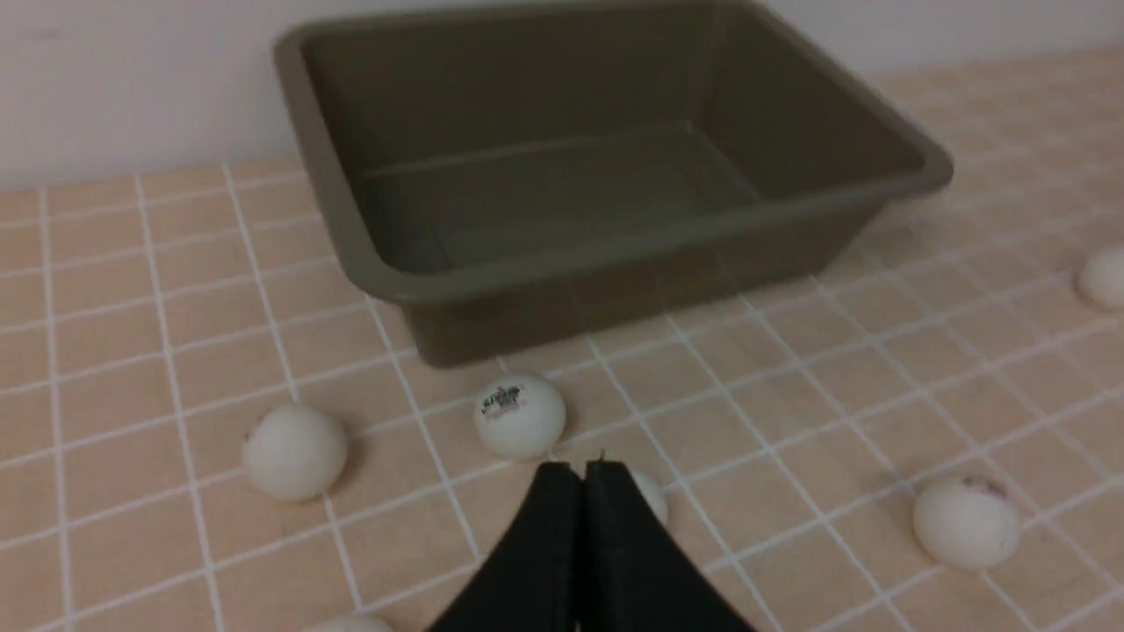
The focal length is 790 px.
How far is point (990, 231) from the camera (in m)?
0.504
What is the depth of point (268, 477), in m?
0.308
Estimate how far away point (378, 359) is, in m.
0.386
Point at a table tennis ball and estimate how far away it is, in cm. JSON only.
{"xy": [966, 512], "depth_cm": 31.4}
